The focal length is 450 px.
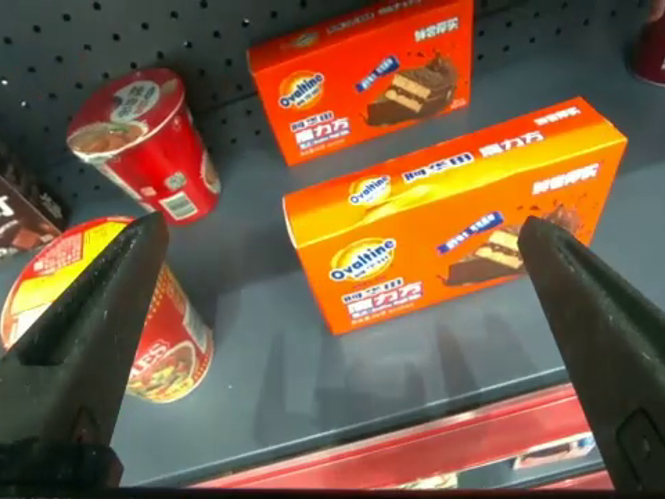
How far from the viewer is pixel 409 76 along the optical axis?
384 millimetres

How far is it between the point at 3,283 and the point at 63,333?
42.8 cm

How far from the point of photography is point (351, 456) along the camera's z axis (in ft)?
0.888

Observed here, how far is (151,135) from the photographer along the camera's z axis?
0.317 metres

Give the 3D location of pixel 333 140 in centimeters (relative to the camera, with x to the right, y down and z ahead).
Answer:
(0.0, -9.8, 41.6)

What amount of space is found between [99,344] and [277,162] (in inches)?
14.29

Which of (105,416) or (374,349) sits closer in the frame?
(105,416)

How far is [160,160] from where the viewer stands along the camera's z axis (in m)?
0.336

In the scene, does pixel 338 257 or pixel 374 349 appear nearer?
pixel 338 257

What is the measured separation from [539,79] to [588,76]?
3.9 cm

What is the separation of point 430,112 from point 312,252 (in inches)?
9.49

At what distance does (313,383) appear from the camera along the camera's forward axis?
295 millimetres

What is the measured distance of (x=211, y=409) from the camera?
0.298 m

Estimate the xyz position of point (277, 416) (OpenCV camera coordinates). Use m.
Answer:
(-0.035, 0.106, 0.286)

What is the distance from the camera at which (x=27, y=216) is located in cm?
39.9

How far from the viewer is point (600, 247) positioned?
0.315m

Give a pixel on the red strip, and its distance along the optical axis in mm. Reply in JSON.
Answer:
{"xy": [446, 437], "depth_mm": 270}
